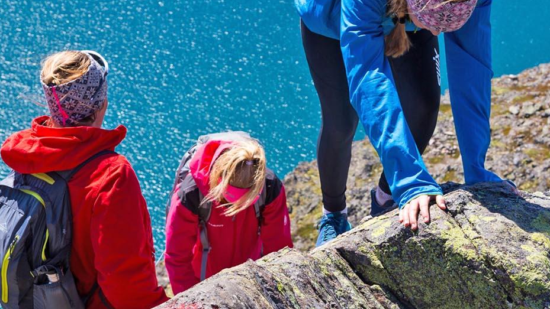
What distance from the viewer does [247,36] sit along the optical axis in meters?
64.3

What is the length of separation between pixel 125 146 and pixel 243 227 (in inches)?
1831

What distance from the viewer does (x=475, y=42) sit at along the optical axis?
7976 millimetres

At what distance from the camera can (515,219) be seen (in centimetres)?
749

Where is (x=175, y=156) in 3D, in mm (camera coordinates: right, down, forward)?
(-5898, 136, 53030)

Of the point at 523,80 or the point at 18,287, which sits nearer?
the point at 18,287

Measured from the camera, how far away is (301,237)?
40.7 m

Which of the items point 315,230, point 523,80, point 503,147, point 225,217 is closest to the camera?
point 225,217

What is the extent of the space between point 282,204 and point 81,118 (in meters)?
2.34

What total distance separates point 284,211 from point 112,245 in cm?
232

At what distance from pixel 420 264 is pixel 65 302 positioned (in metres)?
2.88

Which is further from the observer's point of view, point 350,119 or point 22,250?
point 350,119

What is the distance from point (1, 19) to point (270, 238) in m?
65.1

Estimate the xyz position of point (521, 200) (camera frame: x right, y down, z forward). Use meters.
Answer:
(2.25, 0.42, 7.86)

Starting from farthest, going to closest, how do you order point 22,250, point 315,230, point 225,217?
point 315,230
point 225,217
point 22,250

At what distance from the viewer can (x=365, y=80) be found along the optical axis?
7448 mm

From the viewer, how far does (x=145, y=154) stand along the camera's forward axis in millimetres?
53143

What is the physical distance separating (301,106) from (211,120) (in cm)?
667

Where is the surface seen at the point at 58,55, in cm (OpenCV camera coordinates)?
(-167, -77, 695)

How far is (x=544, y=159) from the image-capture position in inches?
1843

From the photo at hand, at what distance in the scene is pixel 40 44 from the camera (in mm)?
64269

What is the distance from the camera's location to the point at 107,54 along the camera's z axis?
203ft

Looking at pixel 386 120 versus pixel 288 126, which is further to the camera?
pixel 288 126
